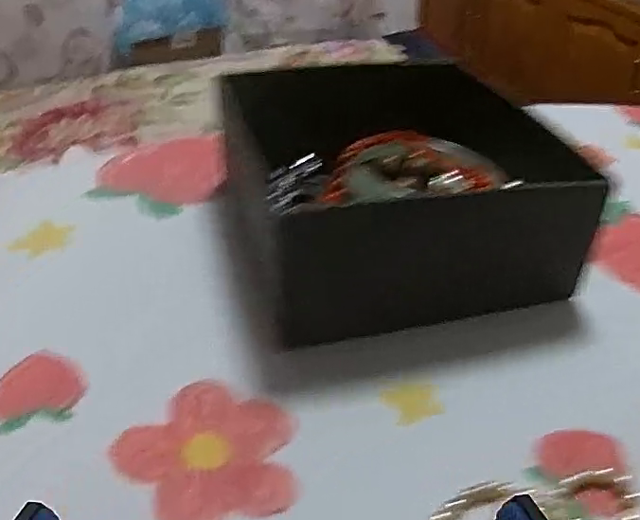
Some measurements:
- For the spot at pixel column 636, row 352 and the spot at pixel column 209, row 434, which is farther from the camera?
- The spot at pixel column 636, row 352.
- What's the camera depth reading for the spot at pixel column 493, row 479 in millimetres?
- ~159 mm.
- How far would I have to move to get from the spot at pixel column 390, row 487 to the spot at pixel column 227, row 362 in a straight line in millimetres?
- ~71 mm.
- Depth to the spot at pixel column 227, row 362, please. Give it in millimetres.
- ~193 mm.
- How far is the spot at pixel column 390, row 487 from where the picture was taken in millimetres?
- ~156 mm.
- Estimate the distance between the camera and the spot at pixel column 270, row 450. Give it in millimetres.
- ~165 mm.
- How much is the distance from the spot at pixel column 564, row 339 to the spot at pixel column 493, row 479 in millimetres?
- ~73 mm.
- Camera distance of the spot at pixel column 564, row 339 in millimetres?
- ~207 mm.
